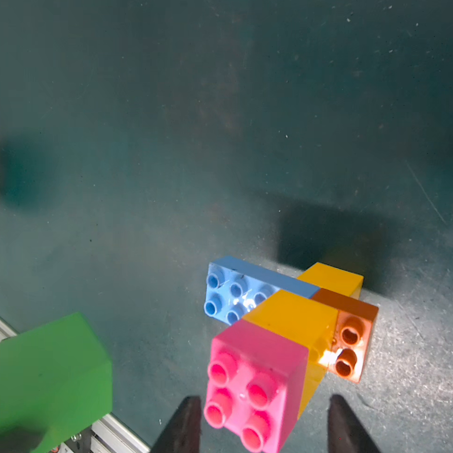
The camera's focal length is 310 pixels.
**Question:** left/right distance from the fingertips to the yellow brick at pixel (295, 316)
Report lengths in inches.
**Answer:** 0.7in right.

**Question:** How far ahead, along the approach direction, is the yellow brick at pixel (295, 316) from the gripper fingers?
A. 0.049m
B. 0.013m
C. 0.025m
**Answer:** A.

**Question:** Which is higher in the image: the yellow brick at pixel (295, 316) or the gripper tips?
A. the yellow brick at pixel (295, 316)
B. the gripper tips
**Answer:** A.

